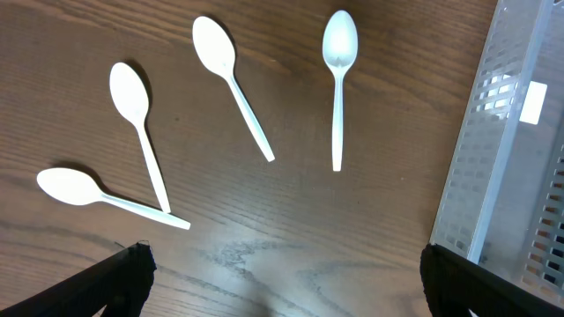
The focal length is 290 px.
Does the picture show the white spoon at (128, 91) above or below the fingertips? Above.
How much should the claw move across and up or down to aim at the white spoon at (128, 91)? 16.8 centimetres left, then 0.3 centimetres up.
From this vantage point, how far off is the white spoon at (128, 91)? 30.6 centimetres.
